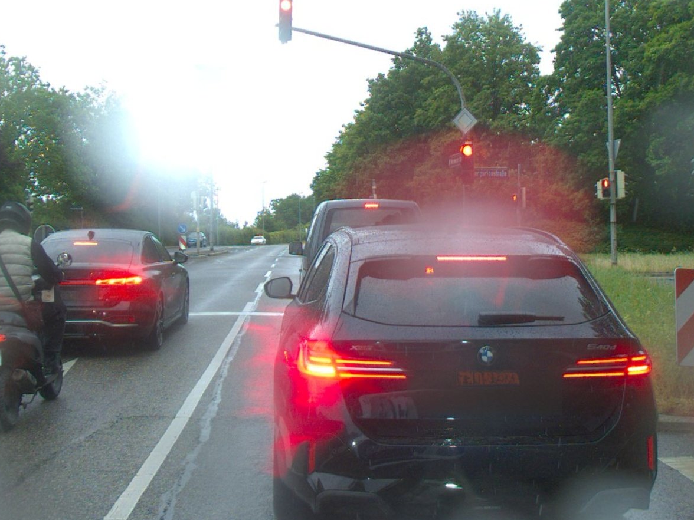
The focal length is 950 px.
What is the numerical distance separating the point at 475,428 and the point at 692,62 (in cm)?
4424

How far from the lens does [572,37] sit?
5055 centimetres

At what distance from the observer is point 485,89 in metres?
58.1

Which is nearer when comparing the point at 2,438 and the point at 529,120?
the point at 2,438

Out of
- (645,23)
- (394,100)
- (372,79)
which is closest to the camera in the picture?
(645,23)

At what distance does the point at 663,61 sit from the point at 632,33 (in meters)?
5.11

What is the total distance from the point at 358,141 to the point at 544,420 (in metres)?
68.3

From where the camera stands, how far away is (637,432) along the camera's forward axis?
421 cm

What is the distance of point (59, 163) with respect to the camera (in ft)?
237

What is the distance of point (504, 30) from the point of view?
59356 millimetres

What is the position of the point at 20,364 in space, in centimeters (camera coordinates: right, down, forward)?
(-256, 78, 749)

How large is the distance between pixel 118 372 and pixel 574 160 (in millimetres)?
42411

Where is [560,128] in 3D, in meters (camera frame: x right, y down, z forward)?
(10.97, -6.44, 48.89)

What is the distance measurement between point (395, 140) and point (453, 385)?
208ft

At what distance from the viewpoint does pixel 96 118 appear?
78554mm

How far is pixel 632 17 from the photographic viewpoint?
48.7 metres

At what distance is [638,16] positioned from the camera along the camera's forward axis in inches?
1899

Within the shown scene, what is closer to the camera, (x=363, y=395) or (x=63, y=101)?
(x=363, y=395)

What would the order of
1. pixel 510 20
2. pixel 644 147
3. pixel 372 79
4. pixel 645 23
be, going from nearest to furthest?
1. pixel 645 23
2. pixel 644 147
3. pixel 510 20
4. pixel 372 79

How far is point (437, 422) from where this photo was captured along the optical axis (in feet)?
13.8

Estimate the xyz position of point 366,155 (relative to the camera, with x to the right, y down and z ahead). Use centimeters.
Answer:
(145, -745, 7133)

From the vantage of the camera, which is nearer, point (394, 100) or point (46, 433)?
point (46, 433)

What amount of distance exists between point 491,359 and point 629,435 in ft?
2.23
